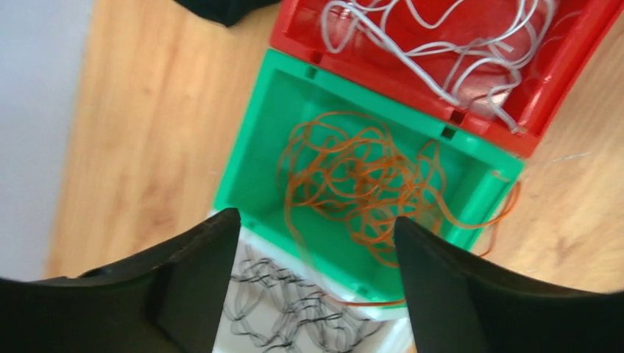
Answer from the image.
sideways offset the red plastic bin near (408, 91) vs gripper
Around 0.051 meters to the right.
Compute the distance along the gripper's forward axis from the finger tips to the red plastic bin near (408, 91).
Around 0.072 meters to go.
